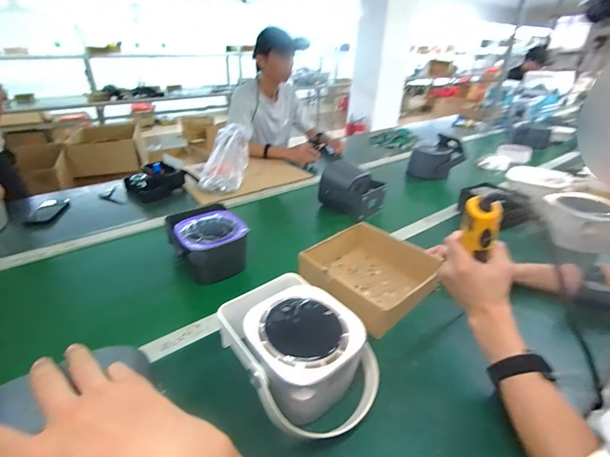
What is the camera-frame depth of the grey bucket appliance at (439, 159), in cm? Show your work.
Opposite edges: (409, 157), (465, 157)
True size across the line of sight ≈ 22.8 cm
Size in pixels = 465 - 409 = 56 px
Focal length ≈ 310 px
Depth = focal length × true size / size in pixels = 310 × 22.8 / 56 = 126.2 cm
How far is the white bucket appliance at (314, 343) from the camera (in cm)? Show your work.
Opposite edges: (262, 284), (353, 429)
True size across the line of sight ≈ 24.7 cm
Size in pixels = √((353 - 262)² + (429 - 284)²) = 171 px
Depth = focal length × true size / size in pixels = 310 × 24.7 / 171 = 44.8 cm
